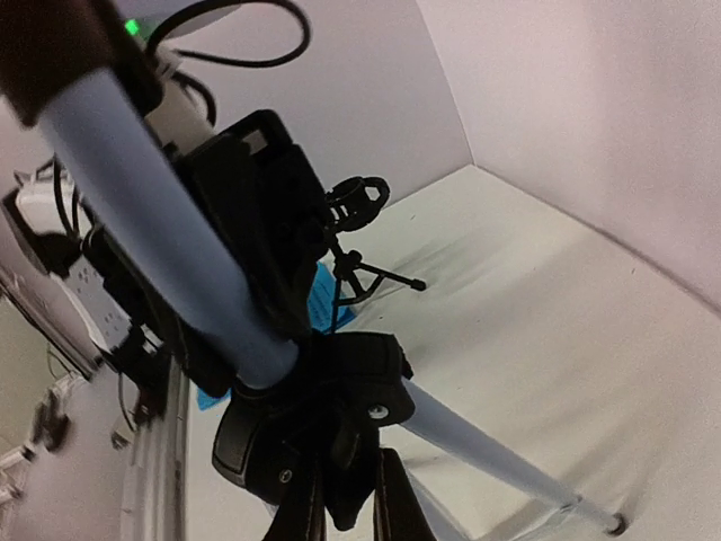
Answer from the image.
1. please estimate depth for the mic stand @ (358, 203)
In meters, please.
0.426 m
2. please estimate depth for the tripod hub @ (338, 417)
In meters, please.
0.096 m
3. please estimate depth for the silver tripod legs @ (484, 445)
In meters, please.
0.123 m
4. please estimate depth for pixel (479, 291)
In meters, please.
0.529 m
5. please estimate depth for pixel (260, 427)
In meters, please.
0.091 m
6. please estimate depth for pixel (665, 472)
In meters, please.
0.238 m
